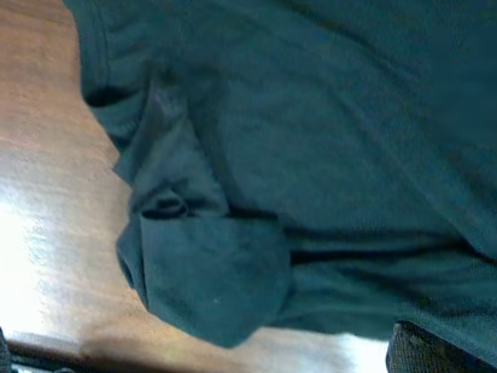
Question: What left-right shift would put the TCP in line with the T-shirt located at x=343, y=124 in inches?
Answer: I'd say 4.7 inches right.

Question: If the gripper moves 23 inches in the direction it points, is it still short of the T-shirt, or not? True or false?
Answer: False

